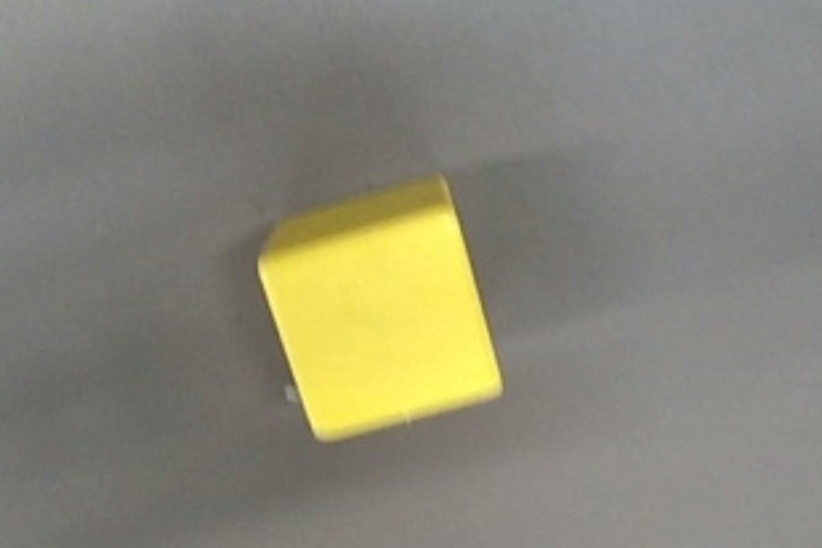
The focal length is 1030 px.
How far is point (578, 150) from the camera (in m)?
0.291
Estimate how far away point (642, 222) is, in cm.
29.6
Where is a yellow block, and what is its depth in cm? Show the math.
Location: (371, 288)
Edge pixels: (280, 337), (475, 283)
Size in pixels = sqrt((475 - 280)^2 + (337 - 283)^2) = 202 px
Actual size: about 5.1 cm
Depth = focal length * actual size / size in pixels = 1030 * 5.1 / 202 = 26.0 cm
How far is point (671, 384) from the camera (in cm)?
31.0
